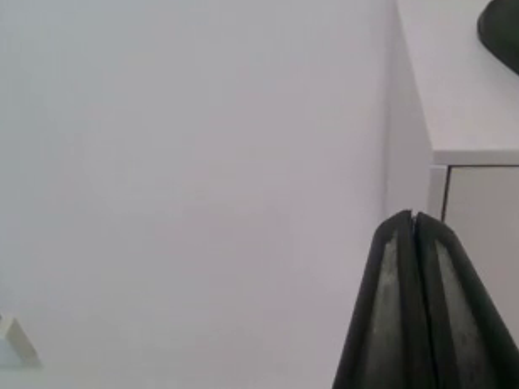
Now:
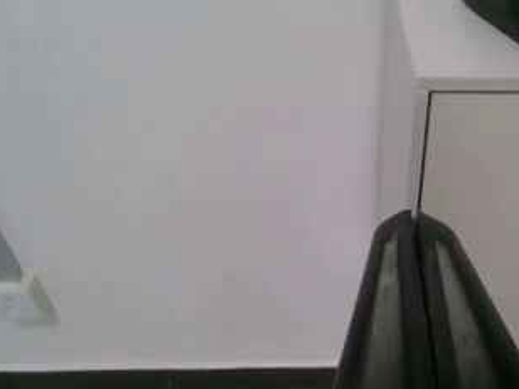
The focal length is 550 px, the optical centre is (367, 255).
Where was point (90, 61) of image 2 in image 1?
[63, 98]
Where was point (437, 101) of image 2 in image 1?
[457, 175]
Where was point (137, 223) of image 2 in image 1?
[120, 266]
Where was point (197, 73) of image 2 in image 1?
[183, 110]
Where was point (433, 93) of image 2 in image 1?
[453, 167]
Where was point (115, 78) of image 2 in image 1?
[91, 116]
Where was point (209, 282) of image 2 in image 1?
[200, 325]
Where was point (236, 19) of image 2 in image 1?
[225, 52]
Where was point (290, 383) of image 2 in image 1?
out of view
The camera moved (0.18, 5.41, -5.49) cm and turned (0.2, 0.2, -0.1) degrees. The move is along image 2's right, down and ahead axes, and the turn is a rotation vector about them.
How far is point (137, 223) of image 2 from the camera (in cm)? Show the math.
Same point in image 1: (120, 266)
Lens distortion: small
With the camera's turn undone = (120, 266) rotated by (-0.2, -0.2, 0.1) degrees = (118, 268)
Shift in y = 268 - 223 = 45 px
Pixels from centre = 268 - 255 = 13 px
Depth = (focal length * move down - pixels from centre * move ahead) / shift = (550 * 5.41 - 13 * (-5.49)) / 45 = (2975.5 - (-71.37)) / 45 = 3046.87 / 45 = 67.7 cm
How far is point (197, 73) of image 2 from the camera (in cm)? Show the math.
Same point in image 1: (183, 110)
Lens distortion: small
With the camera's turn undone = (183, 110) rotated by (-0.2, -0.2, 0.1) degrees = (181, 112)
Shift in y = 112 - 73 = 39 px
Pixels from centre = 112 - 255 = -143 px
Depth = (focal length * move down - pixels from centre * move ahead) / shift = (550 * 5.41 - (-143) * (-5.49)) / 39 = (2975.5 - 785.07) / 39 = 2190.43 / 39 = 56.2 cm
